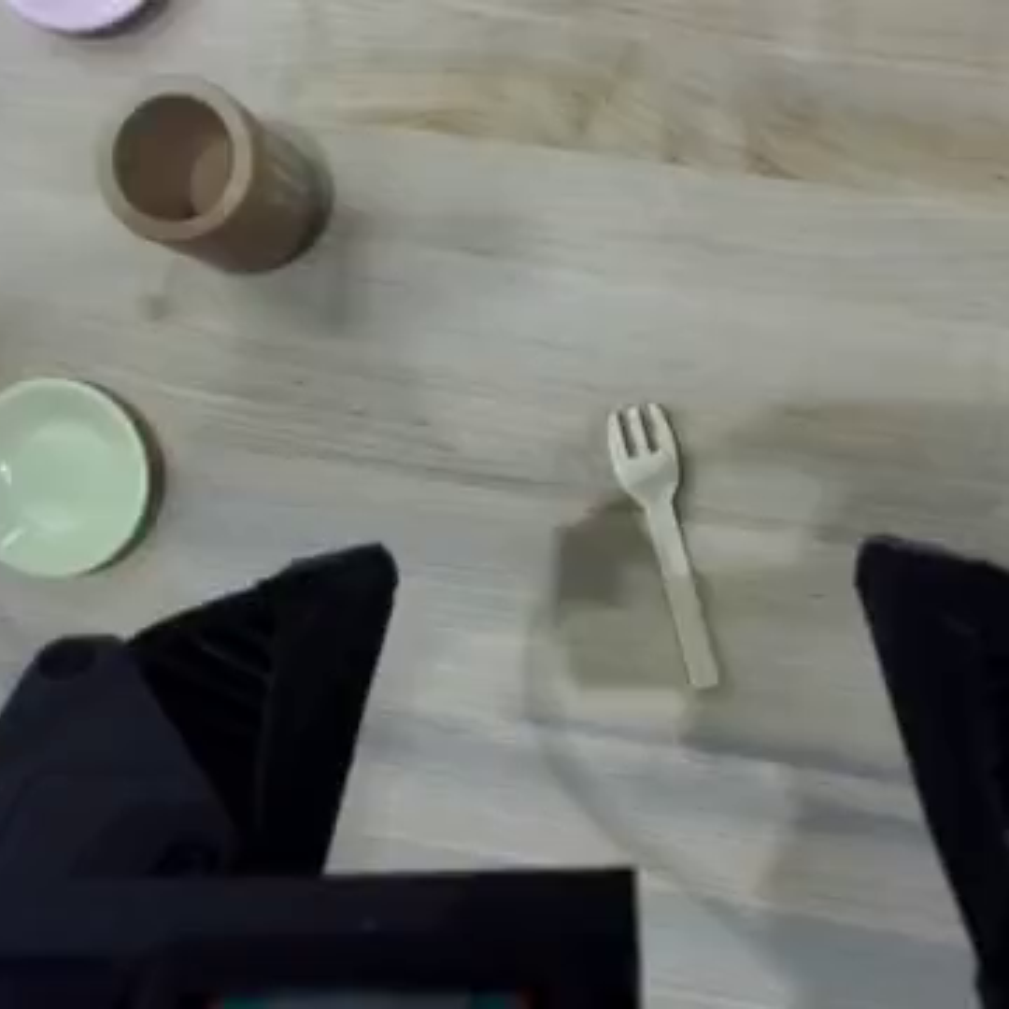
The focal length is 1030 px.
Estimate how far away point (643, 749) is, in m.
0.40
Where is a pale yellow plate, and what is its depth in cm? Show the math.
Location: (54, 461)
Endpoints: (54, 379), (54, 575)
Size in the image = 575 - 379 = 196 px
Actual size ≈ 7.9 cm
Depth = focal length * actual size / size in the image = 1030 * 7.9 / 196 = 41.5 cm
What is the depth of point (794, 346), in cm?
39.7
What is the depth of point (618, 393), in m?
0.40
